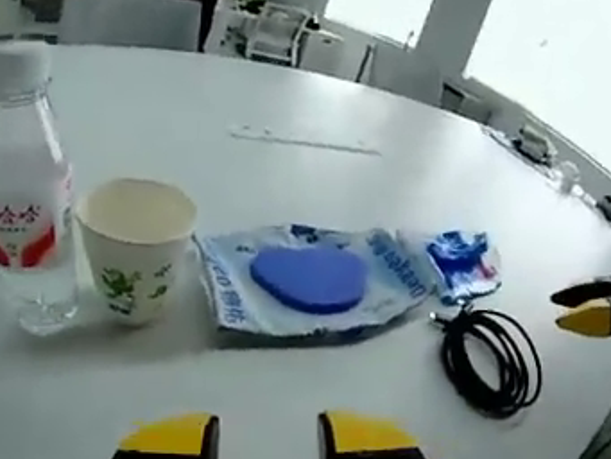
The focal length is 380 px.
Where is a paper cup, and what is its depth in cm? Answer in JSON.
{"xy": [135, 248], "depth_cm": 19.4}
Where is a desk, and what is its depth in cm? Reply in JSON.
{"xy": [276, 146], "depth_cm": 55.1}
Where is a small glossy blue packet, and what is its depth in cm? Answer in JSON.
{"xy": [463, 255], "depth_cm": 39.8}
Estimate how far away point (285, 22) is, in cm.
306.2
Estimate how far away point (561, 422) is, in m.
0.26
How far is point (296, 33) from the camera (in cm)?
313.5
